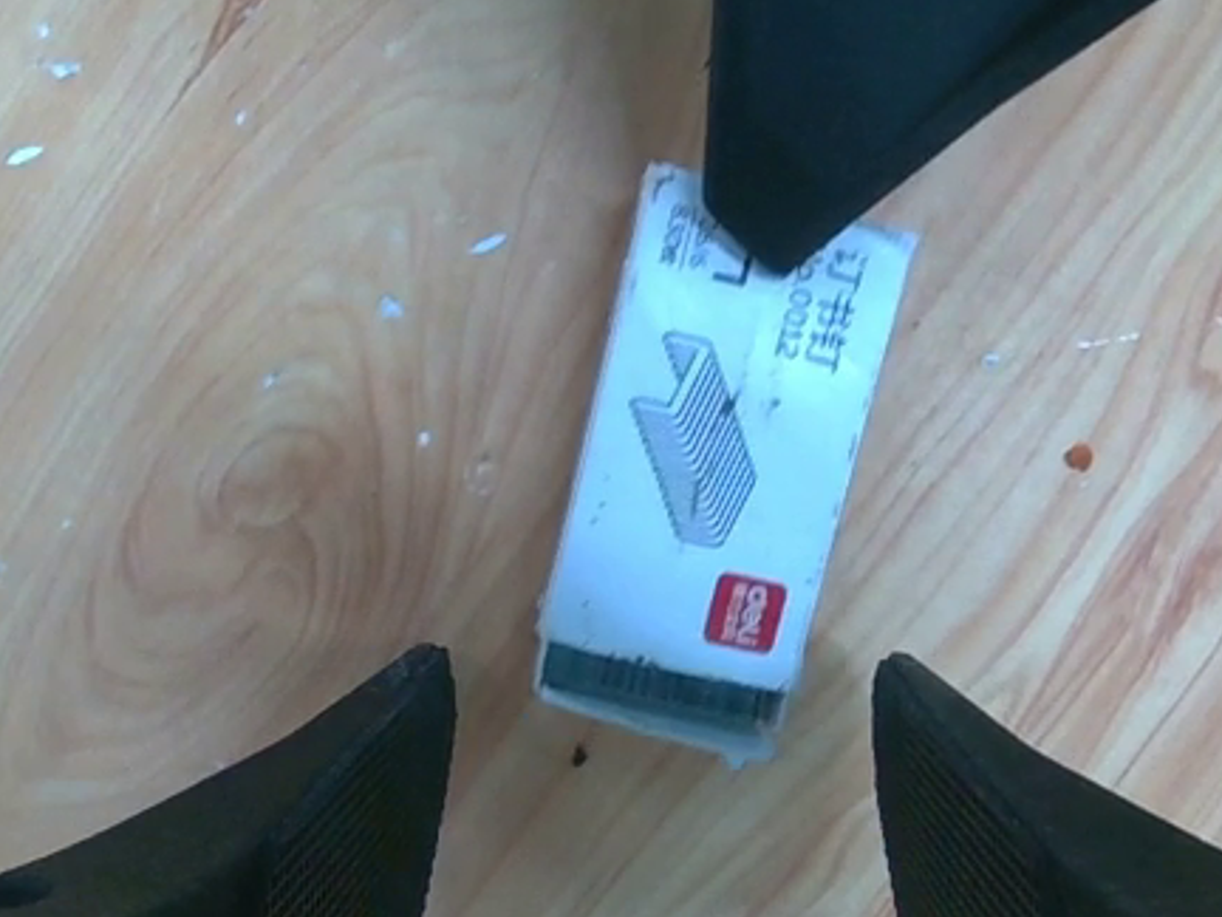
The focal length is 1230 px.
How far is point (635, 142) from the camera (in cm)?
15.0
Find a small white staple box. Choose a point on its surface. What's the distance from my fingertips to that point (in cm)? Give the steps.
Where the fingertips would meet: pixel (658, 674), depth ≈ 14.9 cm
Small white staple box: pixel (745, 346), depth ≈ 13.6 cm
Forward = object depth - fingertip depth = 13.6 - 14.9 = -1.3 cm
Right of the fingertips ≈ 1.0 cm
Down from the fingertips ≈ -3.8 cm
Straight-line distance = √(forward² + right² + down²) = √((-1.3)² + 1.0² + (-3.8)²) = 4.1 cm
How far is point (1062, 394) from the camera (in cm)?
15.9
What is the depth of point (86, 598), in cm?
14.7
